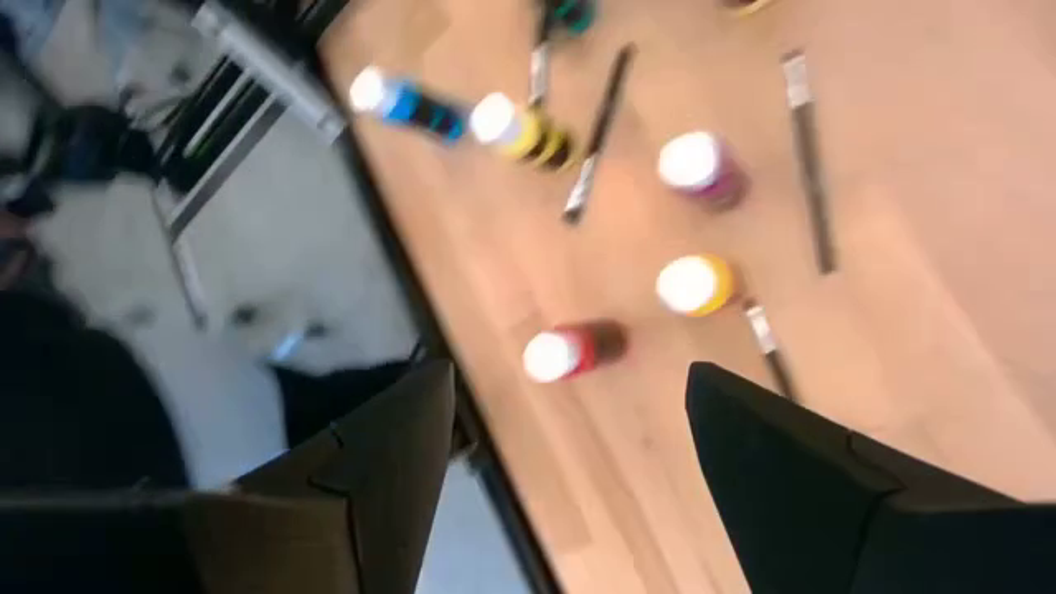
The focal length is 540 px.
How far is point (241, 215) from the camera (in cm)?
62.2
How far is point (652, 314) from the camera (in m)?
0.384
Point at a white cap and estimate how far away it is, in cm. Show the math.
Location: (551, 352)
Endpoints: (530, 377), (568, 340)
Size in pixels = √((568 - 530)² + (377 - 340)²) = 53 px
Actual size ≈ 3.3 cm
Distance = focal length · actual size / size in pixels = 540 · 3.3 / 53 = 33.6 cm
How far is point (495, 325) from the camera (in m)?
0.451
